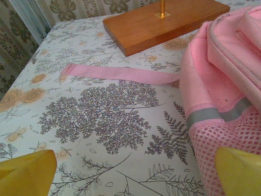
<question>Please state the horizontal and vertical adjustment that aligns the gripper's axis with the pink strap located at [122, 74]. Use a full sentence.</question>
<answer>The horizontal and vertical correction to target the pink strap located at [122, 74] is 0.6 inches to the left and 0.0 inches up.</answer>
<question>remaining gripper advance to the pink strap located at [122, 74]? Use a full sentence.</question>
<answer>The approach depth from the fingertips to the pink strap located at [122, 74] is about 6.3 inches.</answer>
